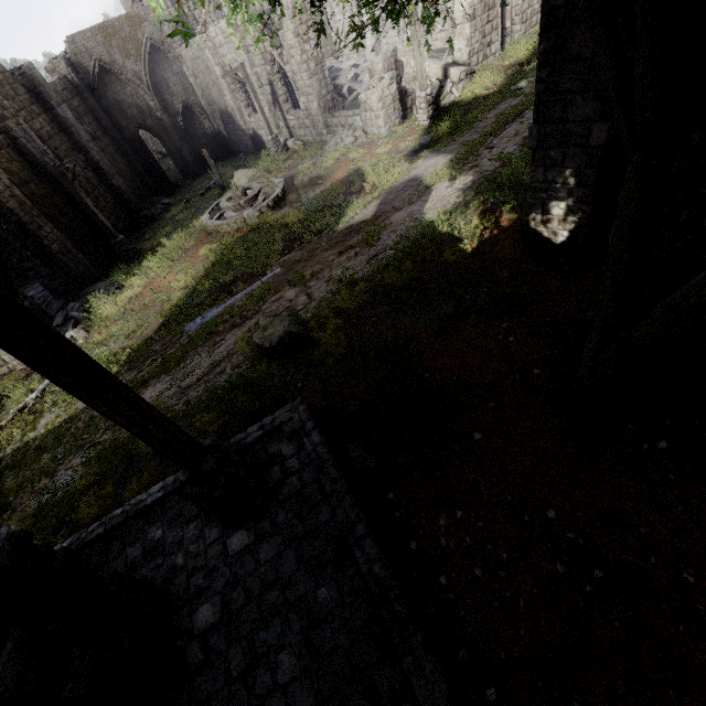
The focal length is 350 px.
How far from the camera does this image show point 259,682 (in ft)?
13.4

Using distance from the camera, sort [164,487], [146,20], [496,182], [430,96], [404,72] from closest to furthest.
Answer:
1. [164,487]
2. [496,182]
3. [430,96]
4. [404,72]
5. [146,20]

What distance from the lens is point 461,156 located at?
41.7 feet

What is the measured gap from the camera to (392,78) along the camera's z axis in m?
15.8

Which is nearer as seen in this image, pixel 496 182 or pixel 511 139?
pixel 496 182

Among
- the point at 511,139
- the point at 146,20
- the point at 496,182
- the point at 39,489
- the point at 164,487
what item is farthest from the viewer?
the point at 146,20

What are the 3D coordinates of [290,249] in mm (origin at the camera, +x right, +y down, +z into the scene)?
(-2206, -3650, 12492)

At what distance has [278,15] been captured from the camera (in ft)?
68.5

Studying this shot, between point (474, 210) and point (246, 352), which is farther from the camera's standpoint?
point (474, 210)

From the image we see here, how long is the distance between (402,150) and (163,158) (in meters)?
44.3

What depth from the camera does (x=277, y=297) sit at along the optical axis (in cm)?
1066

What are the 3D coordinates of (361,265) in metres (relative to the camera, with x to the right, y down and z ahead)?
(0.24, -2.54, 10.24)

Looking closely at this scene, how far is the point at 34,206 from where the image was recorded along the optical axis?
52.5 ft

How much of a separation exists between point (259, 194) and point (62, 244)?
935 cm

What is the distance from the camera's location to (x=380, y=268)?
9906mm

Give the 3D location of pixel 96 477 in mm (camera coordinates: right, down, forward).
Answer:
(-6000, 2903, 8258)

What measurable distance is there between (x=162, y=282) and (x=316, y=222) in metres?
6.81

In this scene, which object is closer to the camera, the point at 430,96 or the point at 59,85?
the point at 430,96

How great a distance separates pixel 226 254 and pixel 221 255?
0.70 metres

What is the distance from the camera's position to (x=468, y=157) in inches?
492

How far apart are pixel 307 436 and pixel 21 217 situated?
1718cm

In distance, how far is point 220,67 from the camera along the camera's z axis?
933 inches

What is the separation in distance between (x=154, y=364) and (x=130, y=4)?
109 feet
